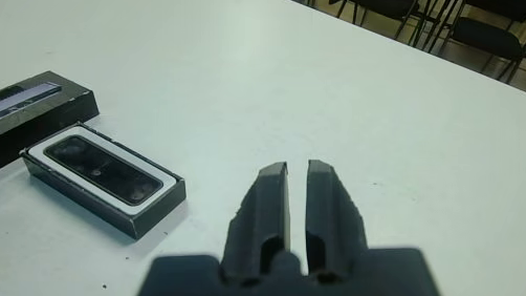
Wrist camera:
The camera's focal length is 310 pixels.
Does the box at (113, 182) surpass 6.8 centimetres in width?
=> no
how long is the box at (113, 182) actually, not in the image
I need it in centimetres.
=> approx. 10.7 centimetres
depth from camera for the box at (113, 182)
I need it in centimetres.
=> approx. 21.4 centimetres
